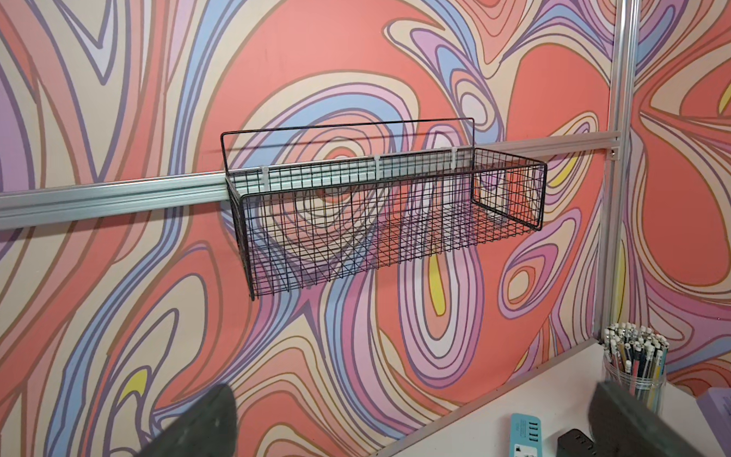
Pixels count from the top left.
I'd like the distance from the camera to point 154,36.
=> around 17.0 in
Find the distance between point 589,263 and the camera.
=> around 31.8 in
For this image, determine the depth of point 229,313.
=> around 20.9 in
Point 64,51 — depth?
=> around 15.9 in
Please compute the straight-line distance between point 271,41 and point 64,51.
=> around 8.2 in
